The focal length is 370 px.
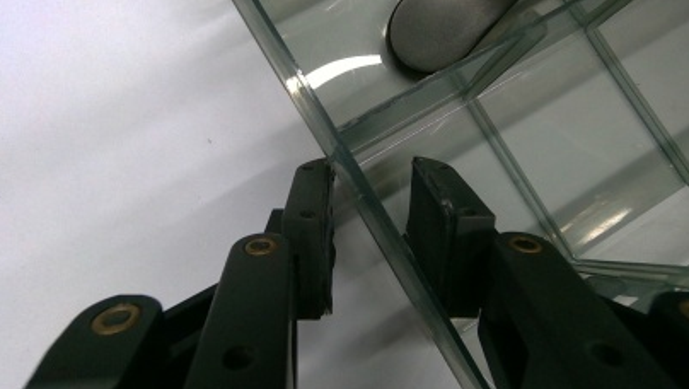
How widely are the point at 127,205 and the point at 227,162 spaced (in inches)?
1.24

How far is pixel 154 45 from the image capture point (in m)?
0.115

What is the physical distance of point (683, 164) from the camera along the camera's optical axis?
11.8 cm

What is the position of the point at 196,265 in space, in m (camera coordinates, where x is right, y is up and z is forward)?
(-0.043, -0.021, 0.108)

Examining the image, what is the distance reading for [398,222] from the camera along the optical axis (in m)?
0.111

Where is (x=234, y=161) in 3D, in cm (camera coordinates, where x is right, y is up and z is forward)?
(-3.3, 1.0, 11.2)

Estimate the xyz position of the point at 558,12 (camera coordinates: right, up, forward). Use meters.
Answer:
(0.046, 0.039, 0.078)

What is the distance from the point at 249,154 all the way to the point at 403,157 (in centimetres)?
4.7

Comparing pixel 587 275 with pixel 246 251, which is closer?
pixel 246 251

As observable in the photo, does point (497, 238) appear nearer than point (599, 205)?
Yes

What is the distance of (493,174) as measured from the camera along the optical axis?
114 millimetres

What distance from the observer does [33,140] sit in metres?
0.110

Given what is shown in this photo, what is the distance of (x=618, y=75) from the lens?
12.0cm

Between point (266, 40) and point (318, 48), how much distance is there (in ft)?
0.132

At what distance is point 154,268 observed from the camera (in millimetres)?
108

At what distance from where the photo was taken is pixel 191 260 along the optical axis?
0.356 ft

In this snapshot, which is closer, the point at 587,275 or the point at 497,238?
the point at 497,238

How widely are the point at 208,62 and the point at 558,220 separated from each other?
12.0 cm

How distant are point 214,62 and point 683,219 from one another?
15.7 cm

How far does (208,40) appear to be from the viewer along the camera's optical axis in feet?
0.380
